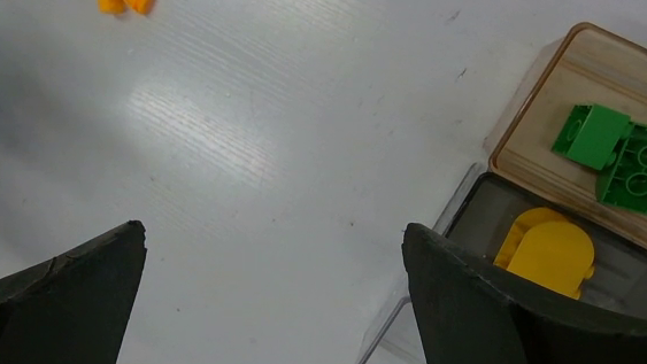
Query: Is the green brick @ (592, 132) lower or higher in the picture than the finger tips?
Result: higher
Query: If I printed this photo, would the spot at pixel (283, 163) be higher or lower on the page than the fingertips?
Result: higher
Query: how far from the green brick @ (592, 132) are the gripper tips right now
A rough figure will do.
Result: 8 inches
